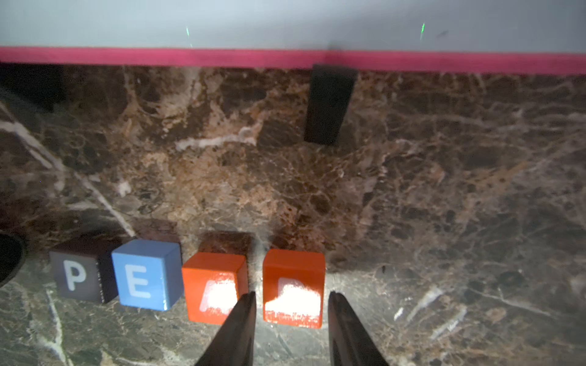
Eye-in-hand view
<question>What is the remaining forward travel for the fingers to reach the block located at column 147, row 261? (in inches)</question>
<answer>0.6 in</answer>
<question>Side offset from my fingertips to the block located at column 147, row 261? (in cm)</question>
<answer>7.5 cm left</answer>
